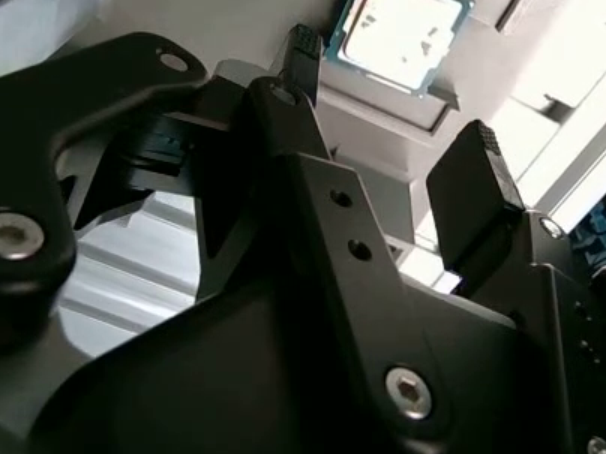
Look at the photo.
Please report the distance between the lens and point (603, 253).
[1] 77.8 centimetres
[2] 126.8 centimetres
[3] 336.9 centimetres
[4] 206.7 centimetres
[2]

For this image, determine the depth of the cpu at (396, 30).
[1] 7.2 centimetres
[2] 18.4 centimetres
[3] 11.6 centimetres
[2]

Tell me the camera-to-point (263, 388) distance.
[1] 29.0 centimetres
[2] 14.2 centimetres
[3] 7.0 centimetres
[3]

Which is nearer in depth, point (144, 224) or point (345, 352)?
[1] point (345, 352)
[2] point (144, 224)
[1]

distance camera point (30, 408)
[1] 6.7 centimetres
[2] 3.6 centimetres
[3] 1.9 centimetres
[1]

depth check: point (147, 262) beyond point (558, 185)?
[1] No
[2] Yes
[2]

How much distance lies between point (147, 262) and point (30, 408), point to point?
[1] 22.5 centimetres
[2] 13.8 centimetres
[1]

